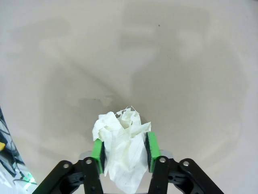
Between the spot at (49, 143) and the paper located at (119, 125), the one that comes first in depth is the paper located at (119, 125).
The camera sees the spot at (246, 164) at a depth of 158 millimetres.
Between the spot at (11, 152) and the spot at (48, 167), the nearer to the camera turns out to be the spot at (48, 167).
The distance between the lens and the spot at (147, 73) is 138 millimetres.
